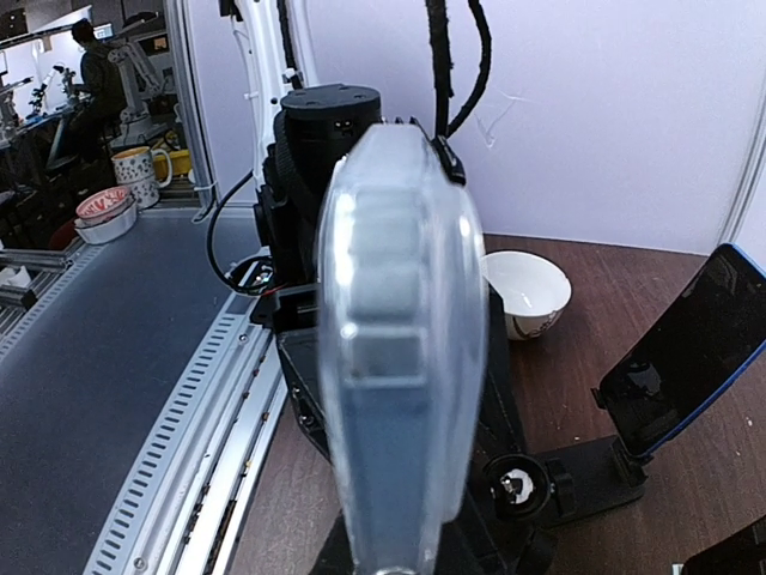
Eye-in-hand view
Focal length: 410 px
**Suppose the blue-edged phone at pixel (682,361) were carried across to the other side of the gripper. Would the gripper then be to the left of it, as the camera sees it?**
no

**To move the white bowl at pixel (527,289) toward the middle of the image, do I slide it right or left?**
left

